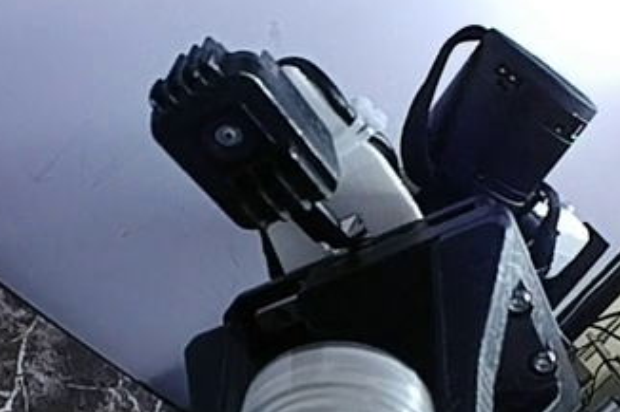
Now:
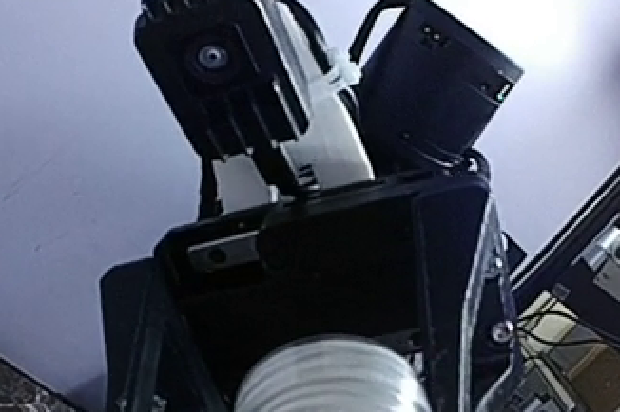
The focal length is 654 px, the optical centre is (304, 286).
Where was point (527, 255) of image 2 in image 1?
[606, 256]
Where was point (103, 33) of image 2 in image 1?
[194, 25]
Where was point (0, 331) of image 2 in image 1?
[84, 317]
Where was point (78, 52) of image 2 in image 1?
[170, 43]
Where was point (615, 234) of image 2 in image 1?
out of view
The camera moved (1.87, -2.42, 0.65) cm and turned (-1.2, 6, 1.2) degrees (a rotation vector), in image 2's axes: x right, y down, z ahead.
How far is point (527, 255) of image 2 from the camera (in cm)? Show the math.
Same point in image 1: (606, 256)
Lens distortion: too large to triangulate
Estimated depth ≈ 81.5 cm
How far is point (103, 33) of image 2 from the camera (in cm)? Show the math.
Same point in image 1: (194, 25)
Lens distortion: too large to triangulate
Estimated depth ≈ 61.2 cm
